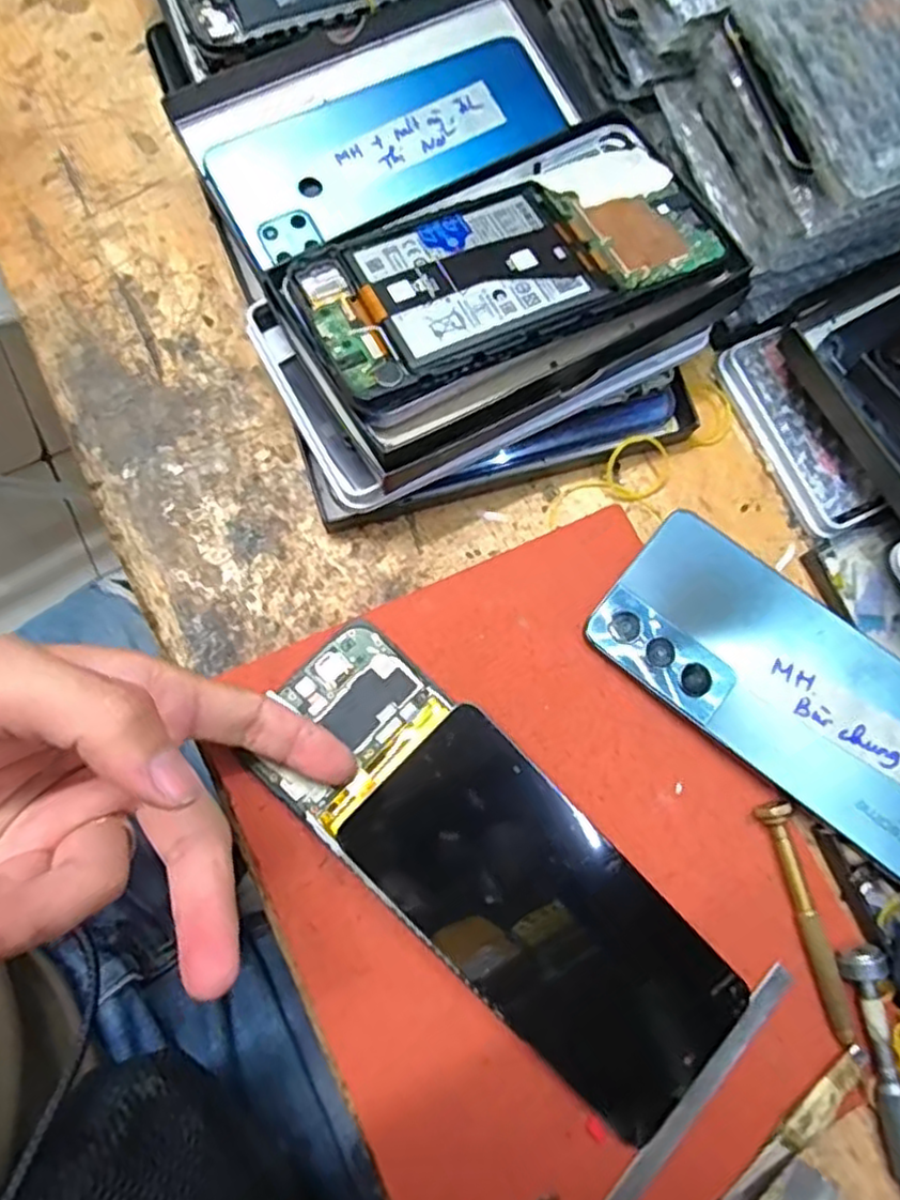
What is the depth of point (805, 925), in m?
0.29
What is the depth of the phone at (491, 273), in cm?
28.8
